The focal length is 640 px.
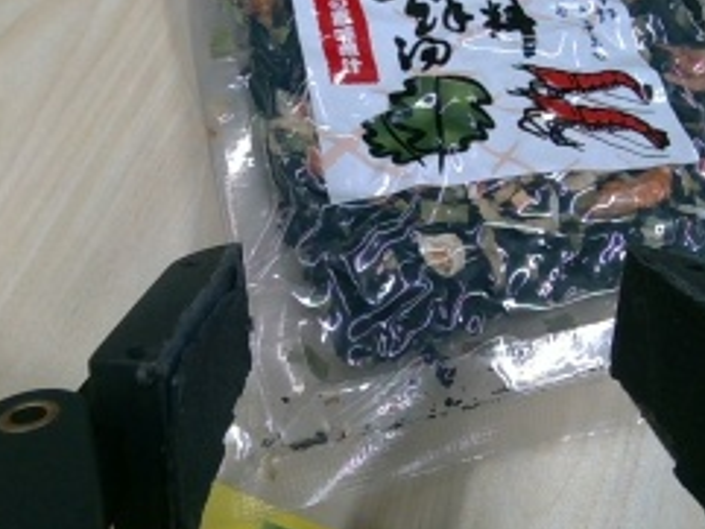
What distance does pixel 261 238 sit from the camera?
0.501 ft

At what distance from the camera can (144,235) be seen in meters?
0.16

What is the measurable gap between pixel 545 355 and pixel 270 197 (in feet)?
0.25

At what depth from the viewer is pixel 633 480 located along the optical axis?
14.0cm

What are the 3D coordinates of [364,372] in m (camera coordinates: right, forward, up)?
(0.003, 0.139, -0.024)

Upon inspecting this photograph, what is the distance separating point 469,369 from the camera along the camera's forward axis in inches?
5.61

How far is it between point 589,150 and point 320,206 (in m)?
0.07

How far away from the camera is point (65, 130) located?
0.568 ft

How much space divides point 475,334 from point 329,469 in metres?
0.04

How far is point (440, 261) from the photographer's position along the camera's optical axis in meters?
0.15

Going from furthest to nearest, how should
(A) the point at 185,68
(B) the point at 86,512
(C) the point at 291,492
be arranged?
(A) the point at 185,68 > (C) the point at 291,492 > (B) the point at 86,512

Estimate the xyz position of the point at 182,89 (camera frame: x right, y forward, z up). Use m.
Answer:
(-0.048, 0.181, 0.050)

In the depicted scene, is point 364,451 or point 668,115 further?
point 668,115

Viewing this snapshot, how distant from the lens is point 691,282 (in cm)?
8.4

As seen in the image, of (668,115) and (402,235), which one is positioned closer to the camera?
(402,235)

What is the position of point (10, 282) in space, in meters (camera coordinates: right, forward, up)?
(-0.081, 0.154, -0.004)

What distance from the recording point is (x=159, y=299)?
83 millimetres

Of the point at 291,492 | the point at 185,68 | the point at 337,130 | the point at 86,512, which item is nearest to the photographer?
the point at 86,512

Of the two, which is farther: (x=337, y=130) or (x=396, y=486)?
(x=337, y=130)

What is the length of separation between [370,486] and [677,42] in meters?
0.15

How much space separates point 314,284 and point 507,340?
46 millimetres

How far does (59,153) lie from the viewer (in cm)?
17.0

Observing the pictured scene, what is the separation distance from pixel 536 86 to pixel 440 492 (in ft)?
0.35
